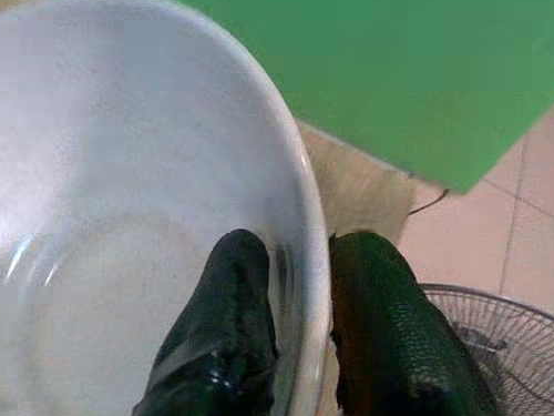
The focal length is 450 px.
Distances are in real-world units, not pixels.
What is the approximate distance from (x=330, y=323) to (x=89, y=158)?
4.15 inches

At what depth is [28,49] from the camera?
13.3 cm

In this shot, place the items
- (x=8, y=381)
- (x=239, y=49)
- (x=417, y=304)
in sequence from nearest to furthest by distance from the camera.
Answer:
(x=417, y=304), (x=239, y=49), (x=8, y=381)

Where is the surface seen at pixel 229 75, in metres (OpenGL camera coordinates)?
(-0.011, 0.030, -0.103)

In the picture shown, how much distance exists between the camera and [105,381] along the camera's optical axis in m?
0.127

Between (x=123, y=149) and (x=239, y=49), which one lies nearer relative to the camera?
(x=239, y=49)

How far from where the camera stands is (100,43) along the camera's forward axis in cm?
12.8

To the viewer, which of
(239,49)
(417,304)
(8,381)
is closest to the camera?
(417,304)

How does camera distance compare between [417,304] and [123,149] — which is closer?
[417,304]

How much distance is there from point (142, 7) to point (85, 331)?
0.094 m

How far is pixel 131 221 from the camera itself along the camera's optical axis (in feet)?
0.469

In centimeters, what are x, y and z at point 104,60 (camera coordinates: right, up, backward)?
(-5.1, 4.3, -13.1)

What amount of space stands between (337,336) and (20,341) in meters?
0.109

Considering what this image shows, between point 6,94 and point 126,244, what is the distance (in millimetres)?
60

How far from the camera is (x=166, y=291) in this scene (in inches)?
5.18

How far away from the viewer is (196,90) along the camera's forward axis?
0.386 feet

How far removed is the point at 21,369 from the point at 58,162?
0.065 m

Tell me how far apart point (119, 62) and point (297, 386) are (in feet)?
0.340

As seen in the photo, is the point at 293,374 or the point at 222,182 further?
the point at 222,182

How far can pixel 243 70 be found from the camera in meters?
0.097

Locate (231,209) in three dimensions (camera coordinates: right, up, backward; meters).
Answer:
(-0.012, 0.000, -0.121)

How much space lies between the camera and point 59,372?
0.433 feet

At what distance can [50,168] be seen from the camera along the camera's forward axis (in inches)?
5.74
